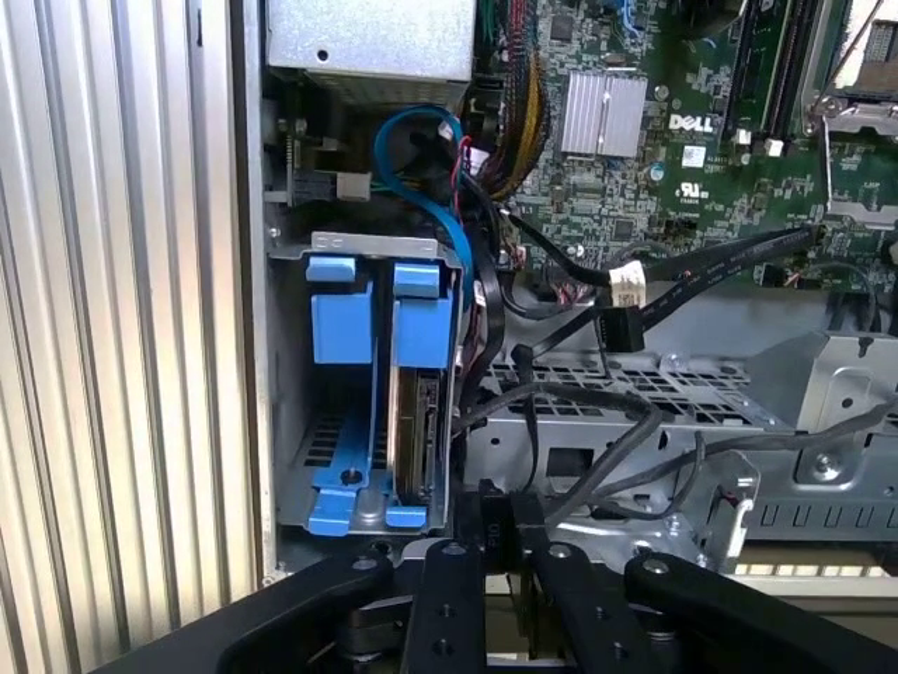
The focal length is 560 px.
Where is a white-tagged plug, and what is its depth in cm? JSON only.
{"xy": [625, 287], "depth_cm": 21.5}
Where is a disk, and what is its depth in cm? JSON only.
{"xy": [416, 421], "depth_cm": 22.2}
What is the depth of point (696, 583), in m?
0.103
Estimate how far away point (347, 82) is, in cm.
18.4
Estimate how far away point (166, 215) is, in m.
0.336
